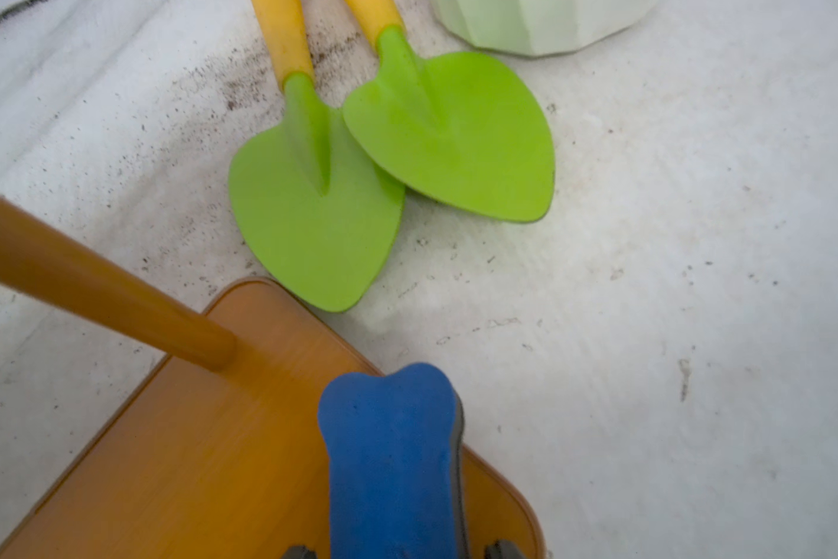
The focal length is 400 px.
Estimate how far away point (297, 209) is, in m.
0.156
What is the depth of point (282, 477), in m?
0.124
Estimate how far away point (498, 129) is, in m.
0.147
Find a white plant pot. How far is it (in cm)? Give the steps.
Pixel: (515, 22)
Edges: (443, 23), (632, 23)
Span in pixels = 632 - 443 = 189 px
Actual span ≈ 7.4 cm
Depth = focal length * actual span / span in pixels = 400 * 7.4 / 189 = 15.7 cm
